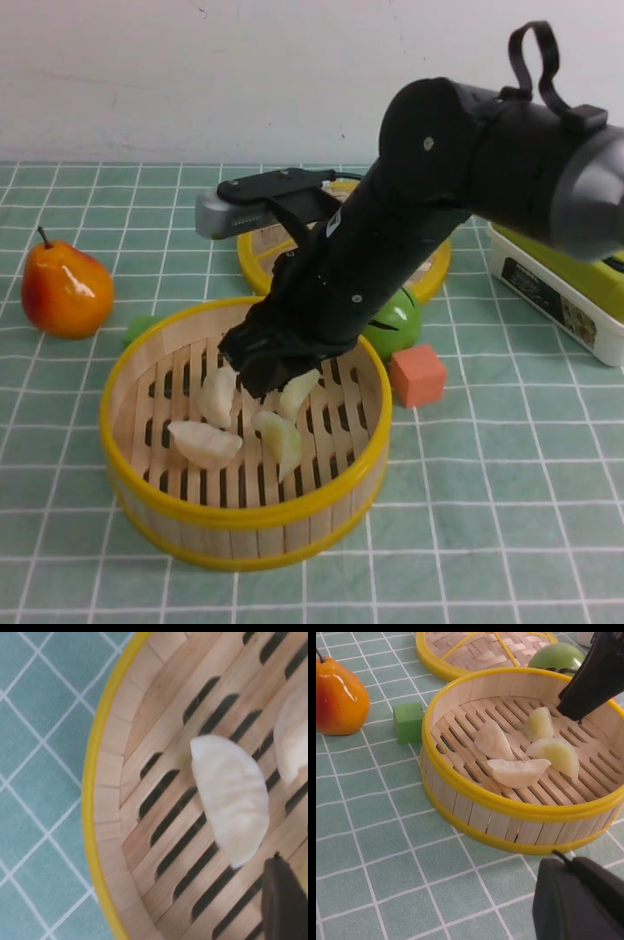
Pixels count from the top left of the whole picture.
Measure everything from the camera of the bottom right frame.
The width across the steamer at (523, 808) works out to 0.212 m.
